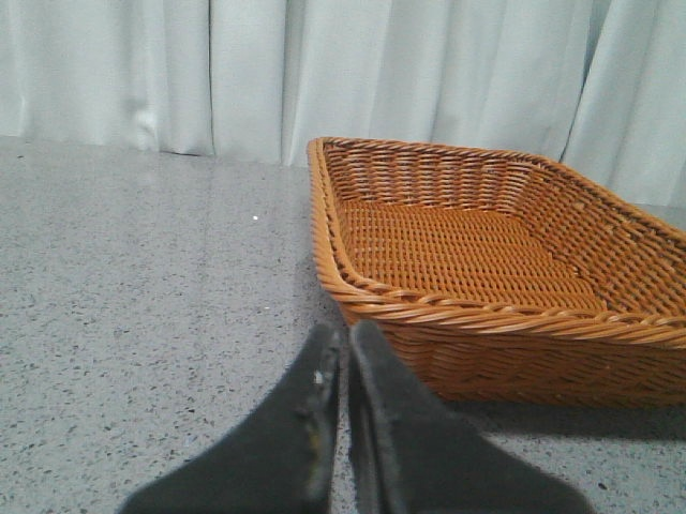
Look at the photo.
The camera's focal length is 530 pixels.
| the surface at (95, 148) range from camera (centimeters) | 61 |
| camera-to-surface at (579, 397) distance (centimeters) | 26 |
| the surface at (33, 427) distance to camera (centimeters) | 21 |
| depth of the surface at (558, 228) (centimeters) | 45 |
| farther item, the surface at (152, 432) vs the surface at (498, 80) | surface at (498, 80) |
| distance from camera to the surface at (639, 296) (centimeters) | 34 |
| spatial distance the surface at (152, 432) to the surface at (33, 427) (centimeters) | 5 |
